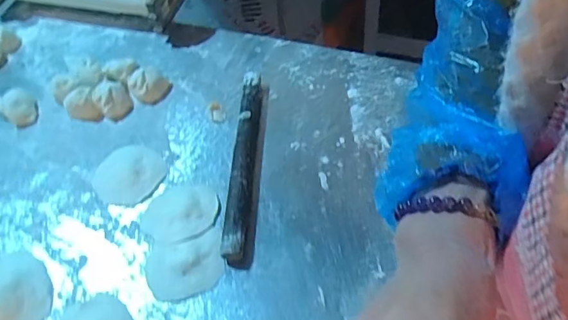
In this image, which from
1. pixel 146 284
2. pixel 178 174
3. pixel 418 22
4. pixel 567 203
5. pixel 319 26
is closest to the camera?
pixel 567 203

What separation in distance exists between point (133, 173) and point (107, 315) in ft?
0.620

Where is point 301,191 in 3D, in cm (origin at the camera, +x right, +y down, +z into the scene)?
(2.3, 4.1, 61.9)

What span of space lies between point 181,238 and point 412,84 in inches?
16.10

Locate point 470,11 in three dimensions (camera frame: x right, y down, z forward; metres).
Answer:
(0.135, -0.108, 0.348)

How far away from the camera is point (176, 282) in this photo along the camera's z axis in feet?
1.811

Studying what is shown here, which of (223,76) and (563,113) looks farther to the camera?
(223,76)

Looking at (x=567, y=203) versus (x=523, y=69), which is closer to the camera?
(x=567, y=203)

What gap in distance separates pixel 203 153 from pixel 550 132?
472mm

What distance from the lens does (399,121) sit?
68.1 cm

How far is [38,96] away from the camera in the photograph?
751mm

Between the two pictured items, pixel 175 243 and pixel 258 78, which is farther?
pixel 258 78

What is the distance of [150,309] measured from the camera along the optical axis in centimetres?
54.1

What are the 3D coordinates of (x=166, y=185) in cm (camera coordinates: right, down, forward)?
(-15.8, 3.4, 64.1)

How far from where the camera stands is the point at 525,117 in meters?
0.284

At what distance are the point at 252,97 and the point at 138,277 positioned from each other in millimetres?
290

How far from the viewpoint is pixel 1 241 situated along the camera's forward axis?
0.606 m

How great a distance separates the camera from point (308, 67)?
75.5 centimetres

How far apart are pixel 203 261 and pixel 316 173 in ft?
0.612

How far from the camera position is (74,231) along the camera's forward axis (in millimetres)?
609

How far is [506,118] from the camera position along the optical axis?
0.300 metres

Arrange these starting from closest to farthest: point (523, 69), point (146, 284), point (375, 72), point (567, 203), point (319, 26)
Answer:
point (567, 203) < point (523, 69) < point (146, 284) < point (375, 72) < point (319, 26)

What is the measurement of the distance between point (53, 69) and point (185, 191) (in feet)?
1.150
